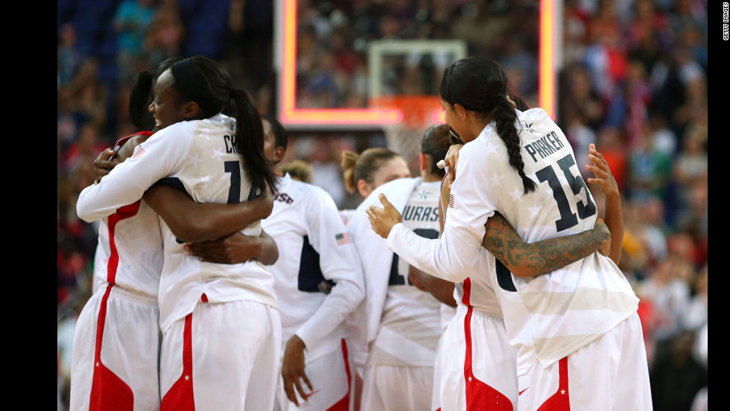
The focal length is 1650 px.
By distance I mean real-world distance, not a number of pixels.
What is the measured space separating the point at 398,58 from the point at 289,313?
13.8 m

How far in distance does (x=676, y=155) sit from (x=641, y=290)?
4271 millimetres

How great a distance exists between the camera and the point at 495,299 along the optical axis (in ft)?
21.2

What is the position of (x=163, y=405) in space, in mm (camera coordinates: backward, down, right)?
(-6332, 769, -775)

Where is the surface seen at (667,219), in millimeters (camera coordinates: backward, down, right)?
(-22156, 185, 4066)

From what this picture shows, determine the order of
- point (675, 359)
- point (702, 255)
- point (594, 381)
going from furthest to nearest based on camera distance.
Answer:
point (702, 255) → point (675, 359) → point (594, 381)

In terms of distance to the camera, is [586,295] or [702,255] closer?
[586,295]

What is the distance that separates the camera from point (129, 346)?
6.41 m

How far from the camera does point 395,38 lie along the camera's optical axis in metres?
23.0

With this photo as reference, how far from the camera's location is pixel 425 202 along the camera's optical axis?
8641 mm

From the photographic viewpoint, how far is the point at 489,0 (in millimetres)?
23672

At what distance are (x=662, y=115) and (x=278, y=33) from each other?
5606 mm

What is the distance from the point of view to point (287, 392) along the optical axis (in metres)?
8.50

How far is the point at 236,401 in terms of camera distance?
632 cm

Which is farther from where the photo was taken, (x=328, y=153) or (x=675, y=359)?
(x=328, y=153)

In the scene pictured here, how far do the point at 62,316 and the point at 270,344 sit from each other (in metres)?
12.3

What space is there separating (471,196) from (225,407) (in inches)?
50.6

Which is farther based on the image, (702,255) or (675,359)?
(702,255)

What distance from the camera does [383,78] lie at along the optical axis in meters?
22.2

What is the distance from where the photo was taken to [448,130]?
8.51 m

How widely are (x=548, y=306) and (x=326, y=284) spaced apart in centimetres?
337

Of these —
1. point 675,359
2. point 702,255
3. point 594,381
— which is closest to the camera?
point 594,381

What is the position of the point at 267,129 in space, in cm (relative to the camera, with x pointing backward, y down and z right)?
(-909, -42, -54)
